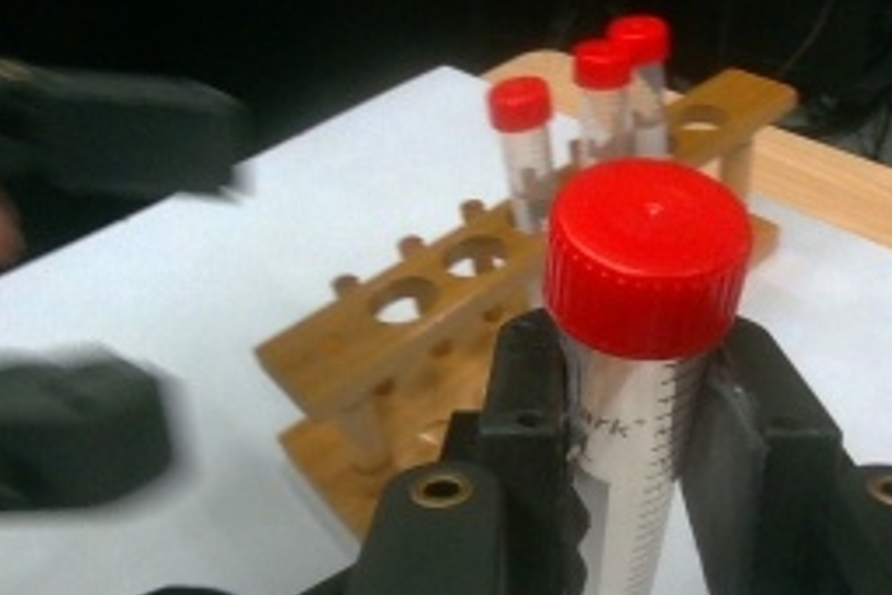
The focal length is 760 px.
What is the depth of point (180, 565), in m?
0.279
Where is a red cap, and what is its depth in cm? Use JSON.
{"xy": [648, 229], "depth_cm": 6.3}
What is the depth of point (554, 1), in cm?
154.8
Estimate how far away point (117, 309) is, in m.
0.393
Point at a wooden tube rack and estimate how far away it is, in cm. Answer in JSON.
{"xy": [379, 362], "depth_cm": 22.6}
